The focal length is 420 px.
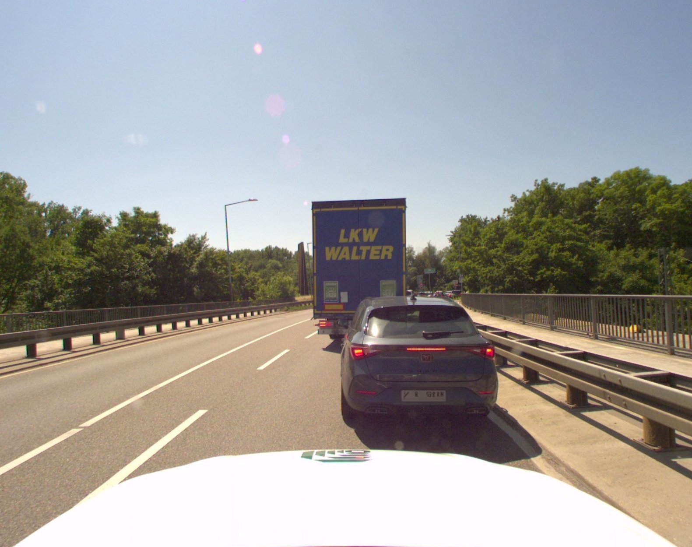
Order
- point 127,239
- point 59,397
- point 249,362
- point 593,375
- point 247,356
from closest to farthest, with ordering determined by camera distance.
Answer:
1. point 593,375
2. point 59,397
3. point 249,362
4. point 247,356
5. point 127,239

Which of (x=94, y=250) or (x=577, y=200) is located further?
(x=577, y=200)

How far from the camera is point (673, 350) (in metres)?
7.58

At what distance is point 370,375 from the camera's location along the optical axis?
4.23 m

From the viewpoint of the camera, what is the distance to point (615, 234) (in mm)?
58186

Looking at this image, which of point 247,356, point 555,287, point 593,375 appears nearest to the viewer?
point 593,375

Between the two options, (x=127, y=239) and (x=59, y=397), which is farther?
(x=127, y=239)

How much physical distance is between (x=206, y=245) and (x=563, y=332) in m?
31.1

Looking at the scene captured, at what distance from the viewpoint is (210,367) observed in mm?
8618

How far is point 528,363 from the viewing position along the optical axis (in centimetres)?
556

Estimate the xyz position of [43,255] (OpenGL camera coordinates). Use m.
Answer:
(-28.68, 1.64, -39.18)

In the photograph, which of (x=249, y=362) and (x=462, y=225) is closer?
(x=249, y=362)

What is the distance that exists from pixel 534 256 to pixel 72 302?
40.6 meters

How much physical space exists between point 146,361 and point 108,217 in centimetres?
2765

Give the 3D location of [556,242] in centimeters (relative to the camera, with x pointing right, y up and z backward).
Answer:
(2348, 333, -4861)

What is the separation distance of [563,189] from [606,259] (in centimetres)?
2165

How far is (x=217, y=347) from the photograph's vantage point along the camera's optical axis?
12.2 metres

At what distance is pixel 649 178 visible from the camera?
2336 inches

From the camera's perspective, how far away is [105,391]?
6.58m

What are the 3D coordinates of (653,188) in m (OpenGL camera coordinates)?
(44.23, 12.00, -63.49)

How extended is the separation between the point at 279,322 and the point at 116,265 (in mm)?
13036

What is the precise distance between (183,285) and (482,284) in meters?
32.4

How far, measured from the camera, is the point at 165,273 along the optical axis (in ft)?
109
